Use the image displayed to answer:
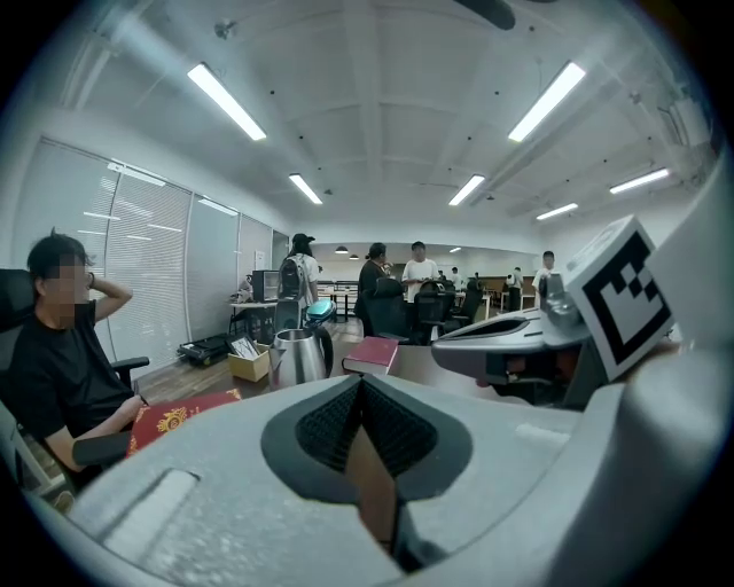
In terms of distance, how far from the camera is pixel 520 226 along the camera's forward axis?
4.09m

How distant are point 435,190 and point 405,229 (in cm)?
140.1

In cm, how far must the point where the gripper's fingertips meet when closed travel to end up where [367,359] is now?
54.4

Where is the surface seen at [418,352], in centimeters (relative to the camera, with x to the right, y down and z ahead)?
(26.7, 29.7, 79.1)

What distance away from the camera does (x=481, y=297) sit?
2.12 metres

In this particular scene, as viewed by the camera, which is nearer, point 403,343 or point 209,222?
point 403,343

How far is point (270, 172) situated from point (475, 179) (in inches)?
160.14

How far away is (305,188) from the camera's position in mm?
2938

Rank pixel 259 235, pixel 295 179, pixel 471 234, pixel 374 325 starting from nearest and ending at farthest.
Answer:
pixel 374 325, pixel 295 179, pixel 259 235, pixel 471 234

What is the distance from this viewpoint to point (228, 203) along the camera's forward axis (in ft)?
8.00

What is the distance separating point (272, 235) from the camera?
3.88 metres

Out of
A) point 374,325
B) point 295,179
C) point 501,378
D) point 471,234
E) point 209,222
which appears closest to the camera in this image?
point 501,378

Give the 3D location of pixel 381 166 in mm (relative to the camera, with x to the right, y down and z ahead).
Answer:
(430, -2879, 3490)

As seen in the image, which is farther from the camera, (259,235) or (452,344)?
(259,235)

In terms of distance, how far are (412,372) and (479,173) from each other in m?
4.67

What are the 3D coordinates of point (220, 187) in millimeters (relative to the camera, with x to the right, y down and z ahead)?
(-2406, -1766, 2186)

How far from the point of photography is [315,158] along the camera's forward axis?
3.19 meters

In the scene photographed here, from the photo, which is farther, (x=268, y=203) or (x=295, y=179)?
(x=268, y=203)

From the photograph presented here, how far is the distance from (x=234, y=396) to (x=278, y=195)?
484.7cm

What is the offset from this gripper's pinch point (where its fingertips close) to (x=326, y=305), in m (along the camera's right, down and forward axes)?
(-0.113, -0.012, 0.381)

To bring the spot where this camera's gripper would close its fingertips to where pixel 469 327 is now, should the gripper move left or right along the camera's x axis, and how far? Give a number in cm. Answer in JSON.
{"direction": "right", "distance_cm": 11.2}

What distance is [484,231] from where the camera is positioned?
4264mm

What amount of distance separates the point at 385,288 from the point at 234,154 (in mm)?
3596

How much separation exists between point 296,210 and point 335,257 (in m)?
1.84

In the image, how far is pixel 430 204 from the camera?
14.106 ft

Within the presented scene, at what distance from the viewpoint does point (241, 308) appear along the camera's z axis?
266.1 cm

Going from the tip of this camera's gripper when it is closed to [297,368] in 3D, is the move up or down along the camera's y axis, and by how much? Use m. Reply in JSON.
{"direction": "down", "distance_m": 0.126}
